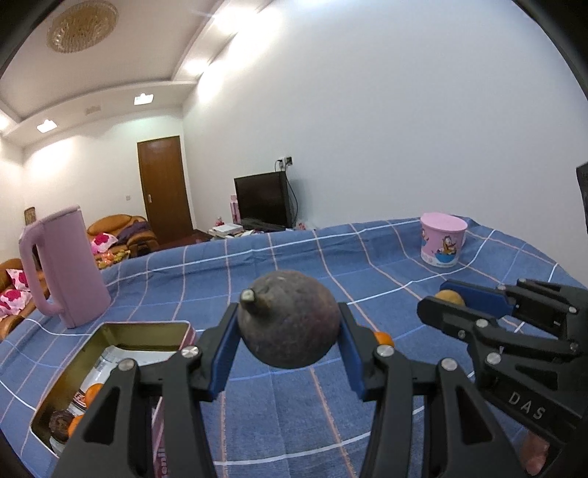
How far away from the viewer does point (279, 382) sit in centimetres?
18.8

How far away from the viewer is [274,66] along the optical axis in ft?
4.703

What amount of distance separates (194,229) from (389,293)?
450.6cm

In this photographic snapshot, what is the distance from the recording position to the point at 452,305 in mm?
100

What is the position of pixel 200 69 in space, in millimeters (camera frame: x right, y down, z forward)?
(-1324, -2775, 2398)

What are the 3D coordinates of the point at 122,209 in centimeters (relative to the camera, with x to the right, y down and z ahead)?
(-298.8, -77.1, 323.0)

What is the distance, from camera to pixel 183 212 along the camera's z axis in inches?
160.65

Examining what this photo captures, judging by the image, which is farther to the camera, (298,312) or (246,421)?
(246,421)

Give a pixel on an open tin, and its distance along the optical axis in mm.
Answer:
(147, 325), 218 mm

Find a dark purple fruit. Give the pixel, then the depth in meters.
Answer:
(289, 324), 0.086 meters

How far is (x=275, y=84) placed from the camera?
1506 mm

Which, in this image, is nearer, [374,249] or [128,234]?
[374,249]

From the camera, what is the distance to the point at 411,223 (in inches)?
18.14

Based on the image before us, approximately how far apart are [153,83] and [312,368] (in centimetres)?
404.5

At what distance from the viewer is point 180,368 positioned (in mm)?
65

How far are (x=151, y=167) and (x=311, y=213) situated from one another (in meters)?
3.533

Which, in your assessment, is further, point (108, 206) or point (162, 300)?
point (108, 206)

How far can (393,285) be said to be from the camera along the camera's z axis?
1.078 ft

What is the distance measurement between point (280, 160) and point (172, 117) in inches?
133.80
